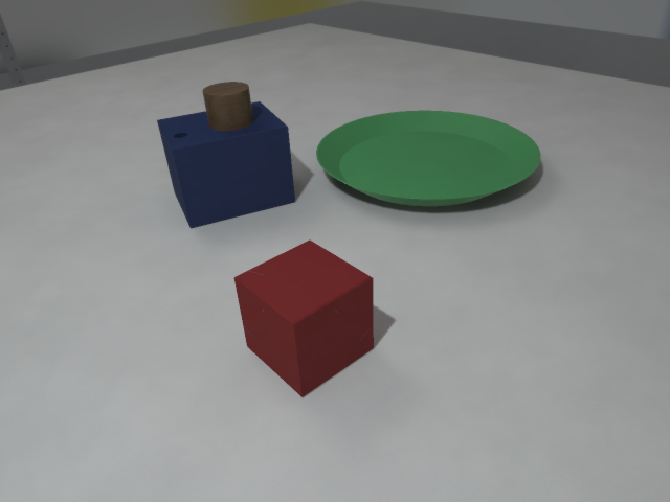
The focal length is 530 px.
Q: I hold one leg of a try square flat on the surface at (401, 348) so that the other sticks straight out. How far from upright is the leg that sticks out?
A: 0 degrees
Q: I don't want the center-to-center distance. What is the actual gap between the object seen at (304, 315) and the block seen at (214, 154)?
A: 12.2 centimeters
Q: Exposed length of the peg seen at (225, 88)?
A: 2.5 centimeters
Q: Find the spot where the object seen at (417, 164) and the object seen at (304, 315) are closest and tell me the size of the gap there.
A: 10.7 centimeters
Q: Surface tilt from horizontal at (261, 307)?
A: 90 degrees
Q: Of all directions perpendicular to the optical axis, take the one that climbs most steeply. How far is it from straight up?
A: 34 degrees
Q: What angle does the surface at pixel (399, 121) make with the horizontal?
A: 39 degrees
